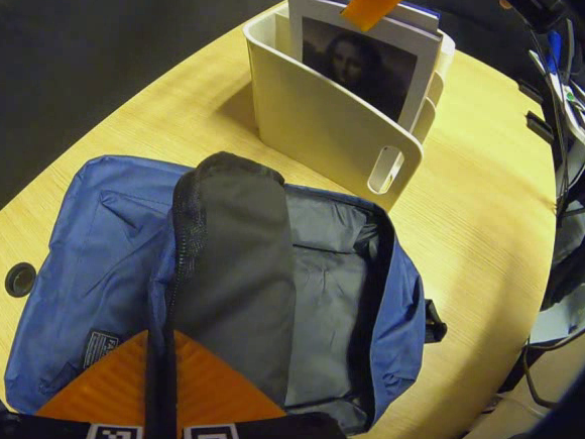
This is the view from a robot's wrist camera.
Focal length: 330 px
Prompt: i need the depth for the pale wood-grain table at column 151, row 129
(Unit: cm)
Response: 45.4

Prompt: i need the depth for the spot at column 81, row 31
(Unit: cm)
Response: 28.5

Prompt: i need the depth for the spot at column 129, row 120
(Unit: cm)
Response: 45.6

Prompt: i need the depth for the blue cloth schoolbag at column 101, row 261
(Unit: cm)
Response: 25.6

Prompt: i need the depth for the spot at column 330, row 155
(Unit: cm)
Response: 39.5

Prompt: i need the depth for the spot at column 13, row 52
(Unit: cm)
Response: 21.2

